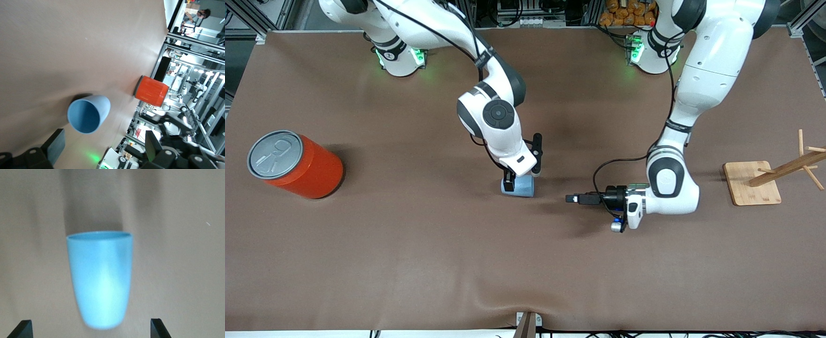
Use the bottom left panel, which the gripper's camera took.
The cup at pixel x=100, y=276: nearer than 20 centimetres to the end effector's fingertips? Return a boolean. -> true
